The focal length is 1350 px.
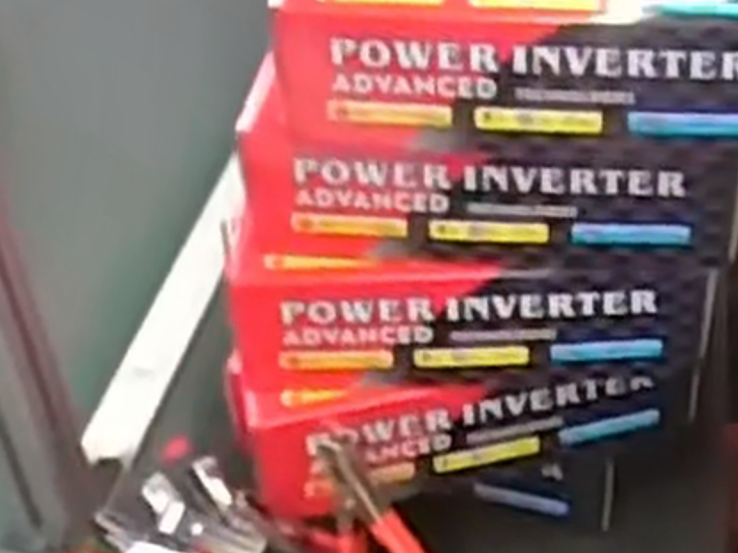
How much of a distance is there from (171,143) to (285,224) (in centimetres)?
121.4

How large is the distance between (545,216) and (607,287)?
0.056 m

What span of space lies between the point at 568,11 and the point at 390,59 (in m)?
0.091

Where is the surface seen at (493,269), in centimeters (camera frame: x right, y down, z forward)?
(6.8, -0.4, 73.7)

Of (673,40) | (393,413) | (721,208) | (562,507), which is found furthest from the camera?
(562,507)

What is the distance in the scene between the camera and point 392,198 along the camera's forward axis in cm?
73.1

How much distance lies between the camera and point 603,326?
2.458ft

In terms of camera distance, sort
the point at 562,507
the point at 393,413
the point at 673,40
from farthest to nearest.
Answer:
the point at 562,507 → the point at 393,413 → the point at 673,40

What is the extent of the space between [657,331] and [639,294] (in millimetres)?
28

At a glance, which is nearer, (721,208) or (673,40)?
(673,40)

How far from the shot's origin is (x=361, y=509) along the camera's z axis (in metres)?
0.774

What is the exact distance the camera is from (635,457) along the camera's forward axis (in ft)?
2.834

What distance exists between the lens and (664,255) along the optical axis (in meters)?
0.718

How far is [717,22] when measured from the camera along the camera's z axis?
630mm

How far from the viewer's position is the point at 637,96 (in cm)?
65.1

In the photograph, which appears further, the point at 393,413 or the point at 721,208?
the point at 393,413

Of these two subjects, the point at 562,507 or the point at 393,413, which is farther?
the point at 562,507

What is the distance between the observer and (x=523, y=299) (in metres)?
0.743

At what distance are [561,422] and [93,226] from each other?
124.5cm

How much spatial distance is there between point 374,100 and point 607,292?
0.169m

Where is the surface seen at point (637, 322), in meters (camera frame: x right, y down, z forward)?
(0.150, 0.026, 0.744)

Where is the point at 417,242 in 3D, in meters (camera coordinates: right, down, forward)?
(0.027, -0.018, 0.736)

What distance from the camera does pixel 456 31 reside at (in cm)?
65.6
